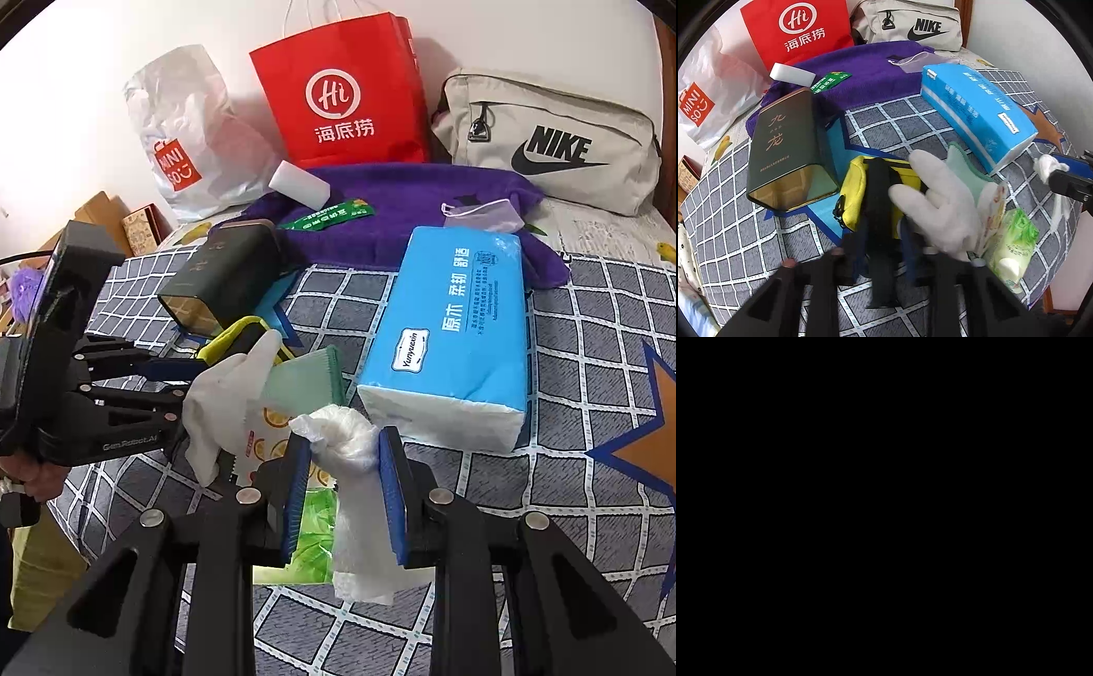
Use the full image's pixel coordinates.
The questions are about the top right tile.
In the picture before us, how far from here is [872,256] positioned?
10.7cm

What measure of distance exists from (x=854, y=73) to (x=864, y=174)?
0.242 metres

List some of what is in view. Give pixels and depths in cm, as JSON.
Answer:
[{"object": "yellow pouch", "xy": [857, 191], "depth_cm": 12.3}, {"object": "purple towel", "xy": [864, 75], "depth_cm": 24.9}, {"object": "white block", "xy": [792, 74], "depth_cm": 20.1}, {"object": "mint-green cloth", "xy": [963, 171], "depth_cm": 13.2}, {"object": "dark green tin", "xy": [787, 147], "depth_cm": 11.0}, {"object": "white glove", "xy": [940, 204], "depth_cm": 9.9}]

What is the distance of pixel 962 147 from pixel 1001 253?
129mm

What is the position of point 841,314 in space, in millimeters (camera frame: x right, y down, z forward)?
(-38, 123, 103)

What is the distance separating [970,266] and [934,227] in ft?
0.108

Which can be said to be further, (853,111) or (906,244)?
(853,111)

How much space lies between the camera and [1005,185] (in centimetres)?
10.6

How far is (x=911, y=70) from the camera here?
9.44 inches

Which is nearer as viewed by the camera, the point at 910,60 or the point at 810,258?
the point at 810,258

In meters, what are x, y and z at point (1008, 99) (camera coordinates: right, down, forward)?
(0.159, -0.101, 0.135)

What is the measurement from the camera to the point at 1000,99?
0.133 metres

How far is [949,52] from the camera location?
0.329m

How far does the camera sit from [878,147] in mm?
177

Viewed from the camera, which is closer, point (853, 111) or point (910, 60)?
point (853, 111)

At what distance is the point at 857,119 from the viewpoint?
19.4 centimetres

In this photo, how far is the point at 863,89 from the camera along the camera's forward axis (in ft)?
0.608
